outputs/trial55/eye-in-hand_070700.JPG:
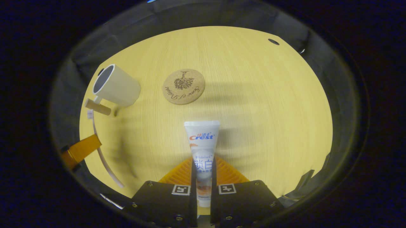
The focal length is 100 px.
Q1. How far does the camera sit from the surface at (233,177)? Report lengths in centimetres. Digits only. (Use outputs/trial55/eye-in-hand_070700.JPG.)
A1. 9

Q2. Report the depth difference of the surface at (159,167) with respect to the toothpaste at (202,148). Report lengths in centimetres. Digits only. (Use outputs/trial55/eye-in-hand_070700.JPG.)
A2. 4

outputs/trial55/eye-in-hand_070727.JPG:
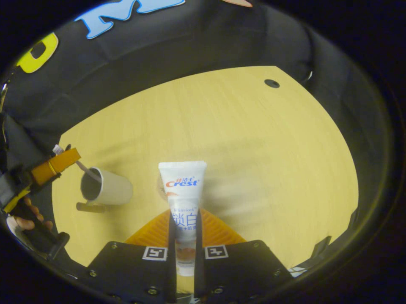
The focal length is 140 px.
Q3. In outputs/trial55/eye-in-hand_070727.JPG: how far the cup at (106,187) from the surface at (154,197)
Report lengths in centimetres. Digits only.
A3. 10

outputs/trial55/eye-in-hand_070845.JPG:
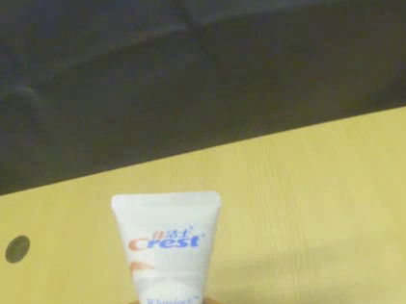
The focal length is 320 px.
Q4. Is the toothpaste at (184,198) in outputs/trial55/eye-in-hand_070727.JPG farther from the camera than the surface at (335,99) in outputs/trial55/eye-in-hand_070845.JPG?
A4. no

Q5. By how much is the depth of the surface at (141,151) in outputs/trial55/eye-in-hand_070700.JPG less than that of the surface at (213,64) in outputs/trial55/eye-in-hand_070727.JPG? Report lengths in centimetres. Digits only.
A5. 25

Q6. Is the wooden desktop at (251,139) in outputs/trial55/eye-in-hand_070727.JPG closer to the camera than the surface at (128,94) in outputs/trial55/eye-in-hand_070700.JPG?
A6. no

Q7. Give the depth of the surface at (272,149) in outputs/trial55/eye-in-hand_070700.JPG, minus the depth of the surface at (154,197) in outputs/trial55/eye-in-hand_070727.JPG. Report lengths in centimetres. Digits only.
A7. -10

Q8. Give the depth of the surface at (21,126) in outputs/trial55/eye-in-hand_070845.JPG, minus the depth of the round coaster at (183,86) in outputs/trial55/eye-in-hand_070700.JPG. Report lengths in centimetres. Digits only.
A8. 26

